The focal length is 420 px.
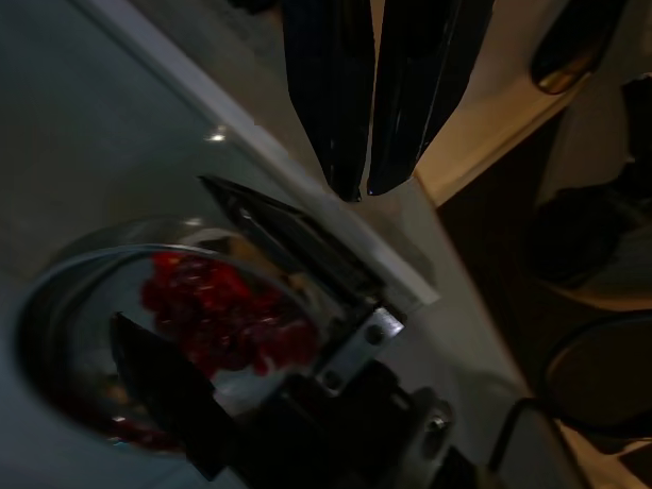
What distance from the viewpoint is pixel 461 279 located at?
31.8cm

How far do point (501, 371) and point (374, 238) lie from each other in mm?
118

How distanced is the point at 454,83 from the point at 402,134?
1.3 cm

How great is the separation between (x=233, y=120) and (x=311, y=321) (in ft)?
0.37

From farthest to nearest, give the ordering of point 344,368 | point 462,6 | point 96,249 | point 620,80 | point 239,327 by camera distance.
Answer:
point 620,80 > point 239,327 > point 96,249 > point 344,368 > point 462,6

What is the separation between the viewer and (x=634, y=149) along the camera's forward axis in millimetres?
374

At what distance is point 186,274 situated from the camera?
24.9cm

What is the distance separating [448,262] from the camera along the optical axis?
13.12 inches

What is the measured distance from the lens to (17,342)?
20.8 cm

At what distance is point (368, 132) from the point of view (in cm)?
8.1

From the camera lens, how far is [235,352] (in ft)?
0.90

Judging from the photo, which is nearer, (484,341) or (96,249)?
(96,249)

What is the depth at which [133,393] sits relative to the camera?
0.17m

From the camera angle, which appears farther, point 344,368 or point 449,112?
point 344,368

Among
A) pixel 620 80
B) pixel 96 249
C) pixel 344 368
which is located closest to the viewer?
pixel 344 368

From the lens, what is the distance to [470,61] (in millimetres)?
69

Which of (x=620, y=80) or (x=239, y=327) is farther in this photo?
(x=620, y=80)

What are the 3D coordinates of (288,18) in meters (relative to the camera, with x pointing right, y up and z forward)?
(-0.006, 0.035, 0.066)

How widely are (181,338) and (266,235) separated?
0.14 m

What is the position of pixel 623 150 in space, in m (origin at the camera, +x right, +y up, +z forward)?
(0.265, 0.084, 0.374)

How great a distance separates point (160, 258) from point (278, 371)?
0.11m

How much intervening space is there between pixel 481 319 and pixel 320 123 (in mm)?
248

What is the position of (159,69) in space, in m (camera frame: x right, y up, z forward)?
(-0.084, 0.088, 0.210)
